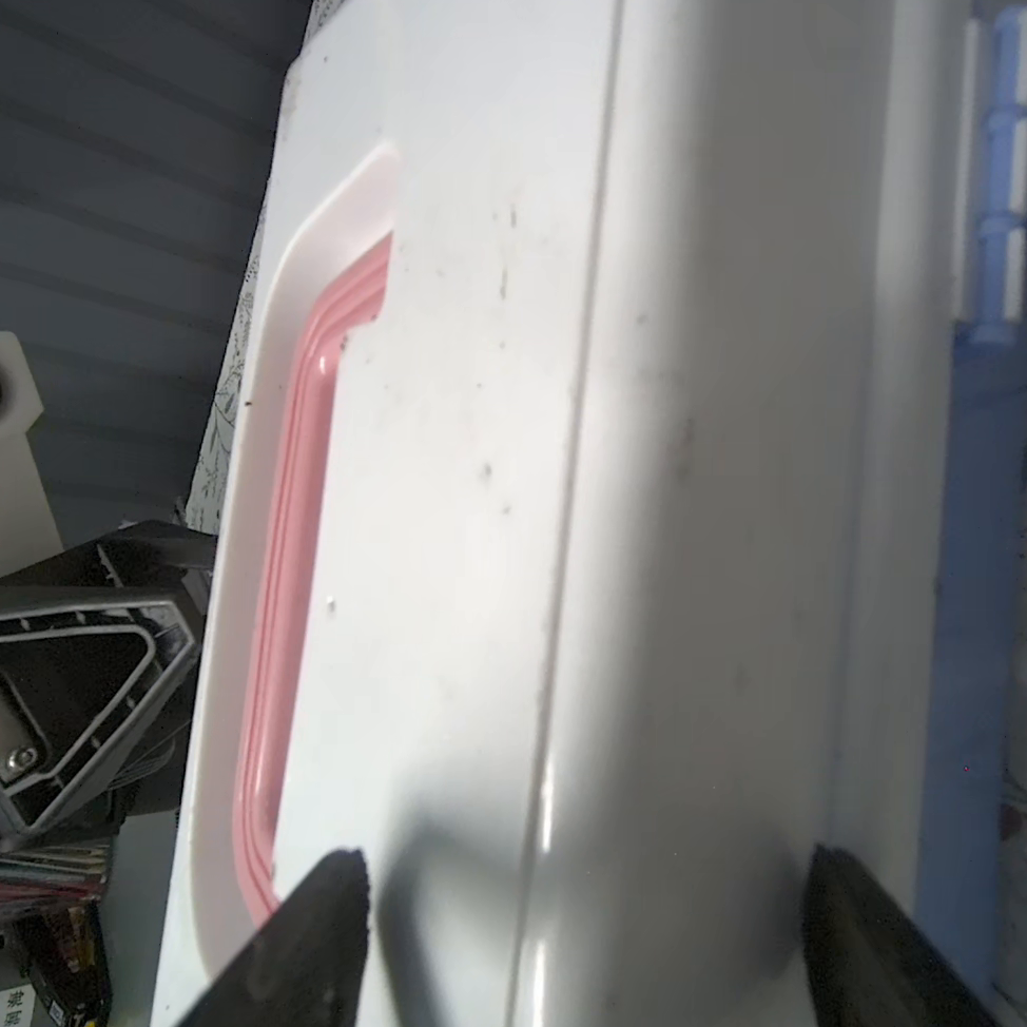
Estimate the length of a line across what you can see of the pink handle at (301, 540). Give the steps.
Physical span ≈ 12.5 cm
Opposite edges: (241, 887), (349, 268)
Span in the image = √((349 - 241)² + (887 - 268)²) = 628 px
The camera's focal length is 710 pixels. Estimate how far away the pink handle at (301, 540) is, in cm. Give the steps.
Distance = focal length · physical span / span in the image = 710 · 12.5 / 628 = 14.1 cm
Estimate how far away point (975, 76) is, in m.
0.098
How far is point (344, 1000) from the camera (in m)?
0.073
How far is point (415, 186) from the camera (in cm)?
11.3
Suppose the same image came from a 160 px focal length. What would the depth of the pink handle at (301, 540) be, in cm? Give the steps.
Distance = focal length · physical span / span in the image = 160 · 12.5 / 628 = 3.2 cm
